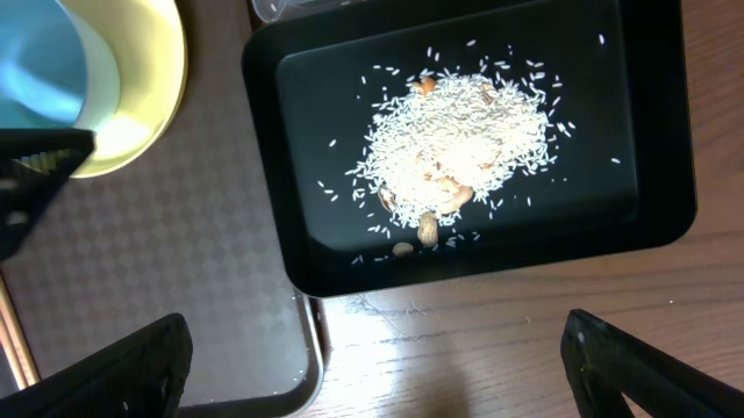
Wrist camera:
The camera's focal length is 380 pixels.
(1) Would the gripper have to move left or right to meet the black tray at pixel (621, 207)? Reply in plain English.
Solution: I'd say right.
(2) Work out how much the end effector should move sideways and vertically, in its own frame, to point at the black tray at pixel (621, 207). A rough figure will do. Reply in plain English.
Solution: The gripper should go 19 centimeters right and 4 centimeters down.
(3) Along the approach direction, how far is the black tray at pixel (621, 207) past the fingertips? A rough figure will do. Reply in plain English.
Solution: Estimated 18 centimeters.
